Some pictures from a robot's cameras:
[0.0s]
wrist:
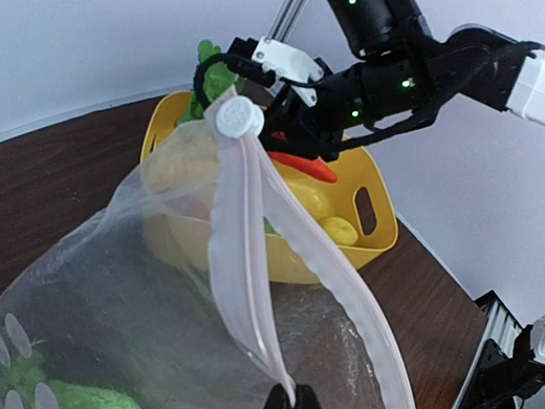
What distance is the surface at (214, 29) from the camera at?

Roughly 59.9 centimetres.

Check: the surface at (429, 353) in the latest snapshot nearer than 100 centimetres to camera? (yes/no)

yes

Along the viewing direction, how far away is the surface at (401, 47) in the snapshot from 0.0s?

Somewhere near 25.9 centimetres.

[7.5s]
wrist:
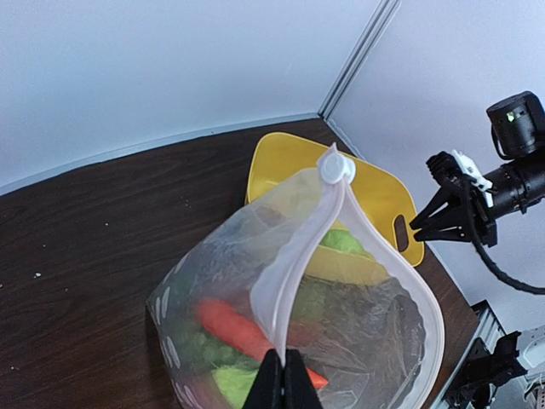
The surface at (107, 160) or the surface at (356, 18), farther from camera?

My answer is the surface at (356, 18).

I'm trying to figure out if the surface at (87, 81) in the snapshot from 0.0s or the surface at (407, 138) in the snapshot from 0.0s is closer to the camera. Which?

The surface at (87, 81) in the snapshot from 0.0s is nearer.

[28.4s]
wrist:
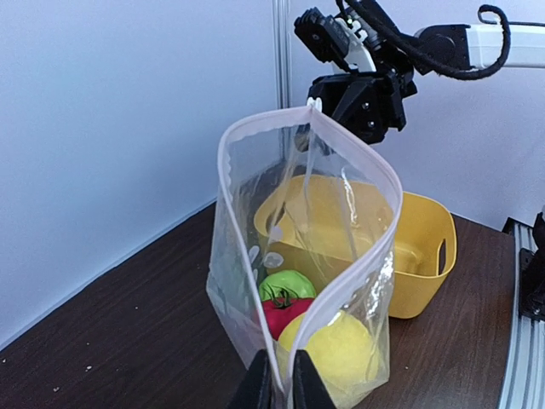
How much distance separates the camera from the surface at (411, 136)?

Close to 65.8 centimetres.

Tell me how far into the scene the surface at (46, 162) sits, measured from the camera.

Roughly 37.8 centimetres from the viewpoint.

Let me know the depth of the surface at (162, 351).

The surface at (162, 351) sits about 37.3 centimetres away.

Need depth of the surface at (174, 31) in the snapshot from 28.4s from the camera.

Roughly 48.9 centimetres.

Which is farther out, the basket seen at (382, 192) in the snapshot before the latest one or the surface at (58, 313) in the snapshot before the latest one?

It would be the basket seen at (382, 192) in the snapshot before the latest one.

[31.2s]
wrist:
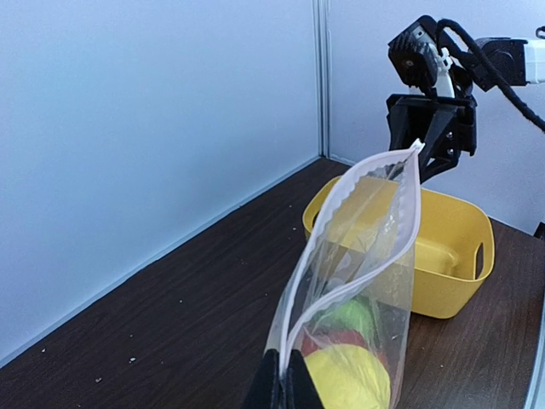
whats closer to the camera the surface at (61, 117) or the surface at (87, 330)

That's the surface at (61, 117).

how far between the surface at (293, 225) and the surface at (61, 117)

Best guess: 50.9 centimetres.

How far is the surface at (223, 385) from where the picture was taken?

Approximately 34.8 centimetres.

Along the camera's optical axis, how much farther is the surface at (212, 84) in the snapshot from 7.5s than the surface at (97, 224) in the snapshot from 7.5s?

I'd say 12.5 centimetres.

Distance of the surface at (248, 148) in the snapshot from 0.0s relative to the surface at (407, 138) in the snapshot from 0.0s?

Looks like 58.4 centimetres.

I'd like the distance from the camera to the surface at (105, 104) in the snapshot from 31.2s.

About 40.9 centimetres from the camera.

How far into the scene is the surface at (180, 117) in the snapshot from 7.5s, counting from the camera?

I'd estimate 53.5 centimetres.

